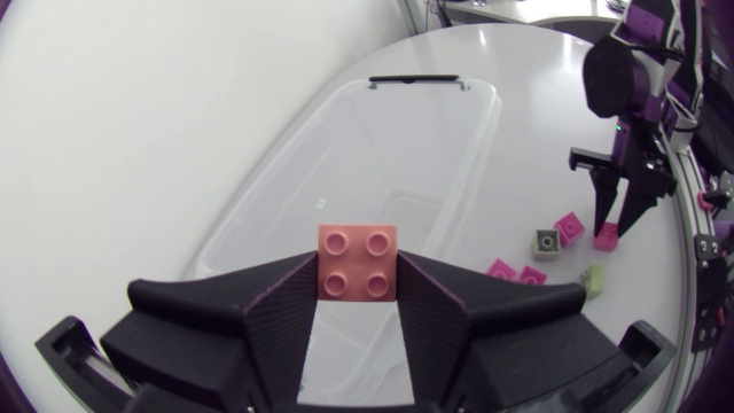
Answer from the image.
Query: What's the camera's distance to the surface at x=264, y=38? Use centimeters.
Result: Around 58.1 centimeters
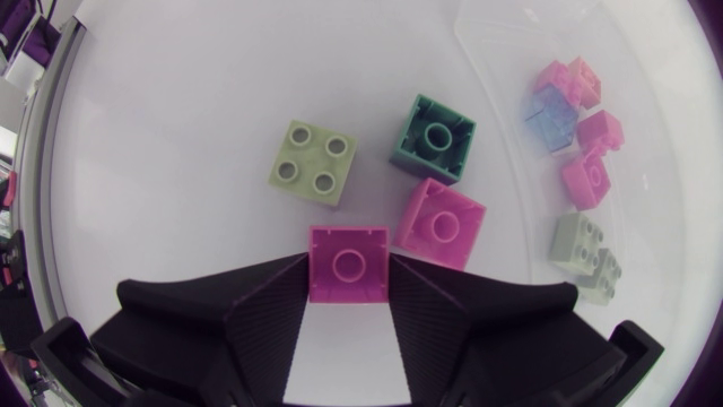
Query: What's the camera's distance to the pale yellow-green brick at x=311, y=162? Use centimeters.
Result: Around 10.7 centimeters
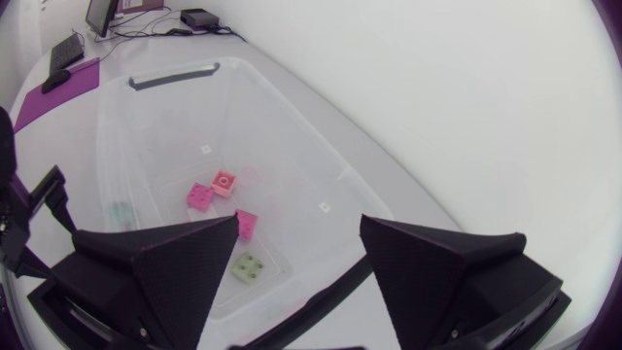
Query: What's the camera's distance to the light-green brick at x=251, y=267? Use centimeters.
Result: Around 25.8 centimeters
